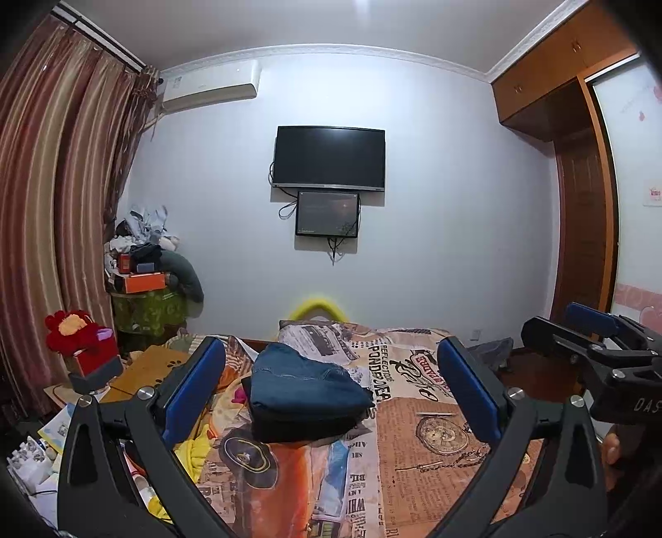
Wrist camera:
What is the depth value of the cluttered green stand near (145, 306), in mm? Answer in JSON.

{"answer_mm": 1220}

The yellow cloth near (194, 447) — depth, in mm? Answer in JSON.

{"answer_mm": 367}

depth of the folded dark garment near (300, 426)
(Unit: mm) Answer in JSON.

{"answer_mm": 449}

Depth reading at the newspaper-print cover near (434, 435), in mm? Answer in JSON.

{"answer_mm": 444}

What's the 3D distance the yellow cloth near (194, 447) to the newspaper-print cover near (434, 435), in mm? Answer in JSON.

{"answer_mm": 519}

